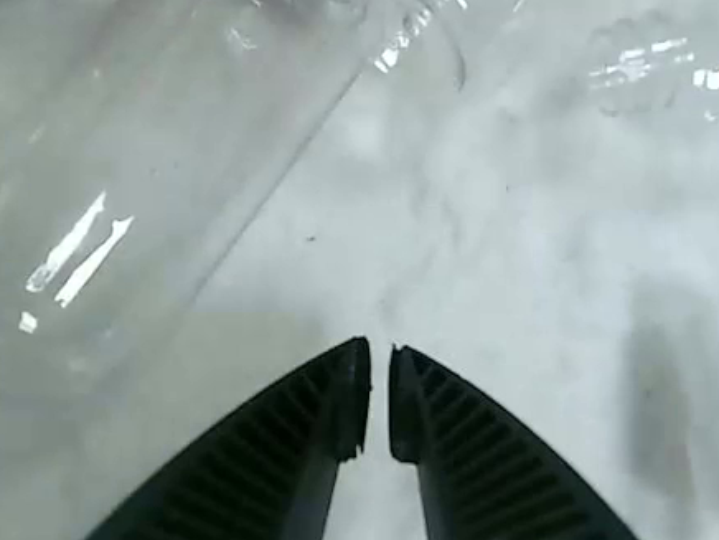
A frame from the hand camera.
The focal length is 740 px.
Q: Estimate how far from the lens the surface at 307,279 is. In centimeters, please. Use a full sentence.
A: In camera coordinates, the surface at 307,279 has a depth of 17.4 cm.
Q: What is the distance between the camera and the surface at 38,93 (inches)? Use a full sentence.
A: The estimated depth of the surface at 38,93 from the camera is 7.0 in.
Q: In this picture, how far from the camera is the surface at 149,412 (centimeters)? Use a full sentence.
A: The camera is separated from the surface at 149,412 by 16.7 cm.
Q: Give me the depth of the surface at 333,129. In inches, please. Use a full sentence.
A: From the lens, the surface at 333,129 is about 7.2 in away.
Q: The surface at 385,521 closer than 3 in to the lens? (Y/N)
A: N
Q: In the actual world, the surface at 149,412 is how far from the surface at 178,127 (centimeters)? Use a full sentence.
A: The vector from the surface at 149,412 to the surface at 178,127 has a length of 6.5 cm.
